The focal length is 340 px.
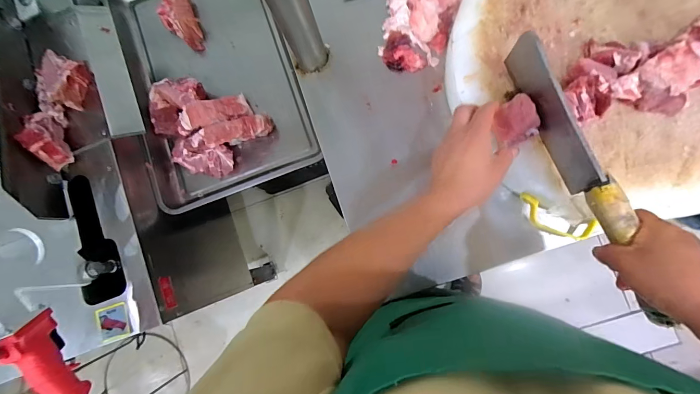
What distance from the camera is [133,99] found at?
0.73 m

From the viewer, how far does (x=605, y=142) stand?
1.526 feet

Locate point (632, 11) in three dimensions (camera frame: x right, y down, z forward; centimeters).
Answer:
(39.7, -26.1, 48.8)

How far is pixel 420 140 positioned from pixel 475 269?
0.720 ft

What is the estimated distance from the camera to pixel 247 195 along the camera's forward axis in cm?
136.6

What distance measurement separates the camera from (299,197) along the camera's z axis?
1.41m

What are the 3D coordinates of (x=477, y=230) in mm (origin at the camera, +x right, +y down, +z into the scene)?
(197, 51, 528)

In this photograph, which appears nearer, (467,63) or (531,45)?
(531,45)

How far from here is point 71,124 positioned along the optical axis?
676mm

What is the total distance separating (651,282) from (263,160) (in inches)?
27.76

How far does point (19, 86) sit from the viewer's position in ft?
2.10

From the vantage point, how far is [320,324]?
26.1 cm

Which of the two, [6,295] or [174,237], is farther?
[174,237]

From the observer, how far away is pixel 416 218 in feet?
1.11

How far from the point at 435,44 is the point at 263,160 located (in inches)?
17.76

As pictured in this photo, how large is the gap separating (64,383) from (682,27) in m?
1.06

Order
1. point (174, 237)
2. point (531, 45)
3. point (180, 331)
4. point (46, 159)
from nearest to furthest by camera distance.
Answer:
1. point (531, 45)
2. point (46, 159)
3. point (174, 237)
4. point (180, 331)

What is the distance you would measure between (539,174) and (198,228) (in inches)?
30.45

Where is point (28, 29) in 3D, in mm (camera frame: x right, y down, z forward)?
(-684, -356, 720)

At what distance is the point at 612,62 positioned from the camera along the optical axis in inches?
18.10

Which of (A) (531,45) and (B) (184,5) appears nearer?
(A) (531,45)

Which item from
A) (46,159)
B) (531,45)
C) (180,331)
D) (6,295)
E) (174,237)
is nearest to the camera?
(531,45)

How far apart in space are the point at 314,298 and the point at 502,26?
46.5 centimetres
